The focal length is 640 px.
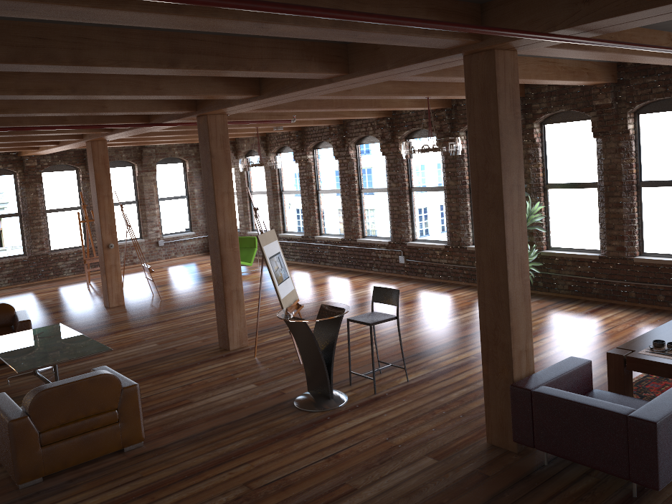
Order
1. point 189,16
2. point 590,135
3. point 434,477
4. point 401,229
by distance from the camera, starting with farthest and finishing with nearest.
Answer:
1. point 401,229
2. point 590,135
3. point 434,477
4. point 189,16

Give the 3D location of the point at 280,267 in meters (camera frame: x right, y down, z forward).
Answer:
(-0.68, 0.19, 7.89)

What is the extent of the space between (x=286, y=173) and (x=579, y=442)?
11.8m

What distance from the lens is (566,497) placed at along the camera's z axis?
435 centimetres

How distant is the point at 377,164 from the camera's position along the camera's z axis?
1290 centimetres

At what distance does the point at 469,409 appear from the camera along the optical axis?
591cm

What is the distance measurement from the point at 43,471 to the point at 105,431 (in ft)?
1.76

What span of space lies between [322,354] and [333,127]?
7.86m

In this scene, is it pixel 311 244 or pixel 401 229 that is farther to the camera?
pixel 311 244

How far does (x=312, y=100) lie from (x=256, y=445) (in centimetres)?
517

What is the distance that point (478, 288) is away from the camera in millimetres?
5036

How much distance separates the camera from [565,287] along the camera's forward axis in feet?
32.2

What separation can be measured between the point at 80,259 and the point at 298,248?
568cm

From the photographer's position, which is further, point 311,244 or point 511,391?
point 311,244

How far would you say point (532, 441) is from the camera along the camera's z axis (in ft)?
15.5

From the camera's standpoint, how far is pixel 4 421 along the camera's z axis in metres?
5.06

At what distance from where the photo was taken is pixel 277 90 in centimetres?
651

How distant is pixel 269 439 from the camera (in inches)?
222

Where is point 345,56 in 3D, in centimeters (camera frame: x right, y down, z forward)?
(8, -174, 557)

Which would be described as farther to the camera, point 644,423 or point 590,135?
point 590,135

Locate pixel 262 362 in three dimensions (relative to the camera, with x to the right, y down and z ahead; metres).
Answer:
(-0.89, 1.34, 7.81)

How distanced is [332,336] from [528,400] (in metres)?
2.16

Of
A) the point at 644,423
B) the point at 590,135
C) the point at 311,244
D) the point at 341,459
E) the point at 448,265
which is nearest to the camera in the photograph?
the point at 644,423
